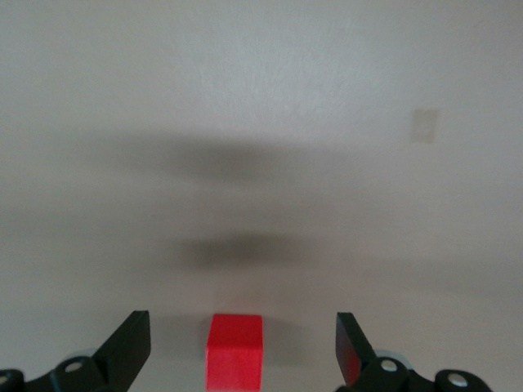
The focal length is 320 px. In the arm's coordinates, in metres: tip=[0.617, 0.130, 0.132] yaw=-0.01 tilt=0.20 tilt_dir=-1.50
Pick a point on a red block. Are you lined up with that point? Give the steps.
Red block: at (234, 342)
Where the gripper would land: (250, 225)
Error right in the image ≈ -0.014 m
Error up in the image ≈ -0.089 m
Image right, in the arm's axes = (cos(yaw), sin(yaw)) = (cos(-0.01), sin(-0.01)) = (1.000, -0.010)
Image up, in the arm's axes = (-sin(yaw), cos(yaw)) = (0.010, 1.000)
Move = error right * image right + error up * image up = -0.014 * (1.000, -0.010) + (-0.089) * (0.010, 1.000) = (-0.015, -0.089) m
New position = tip + move = (0.617, 0.130) + (-0.015, -0.089) = (0.602, 0.041) m
Distance to move = sqrt((-0.015)^2 + (-0.089)^2) = 0.090 m
Lined up (within 0.02 m)? 0.090 >= 0.02, so no
